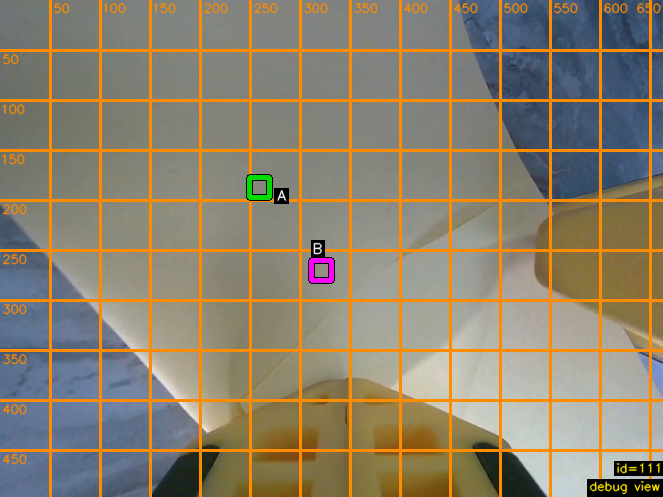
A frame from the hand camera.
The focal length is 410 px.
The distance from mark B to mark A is 0.02 m.
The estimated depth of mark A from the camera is 0.07 m.
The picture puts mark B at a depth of 0.08 m.
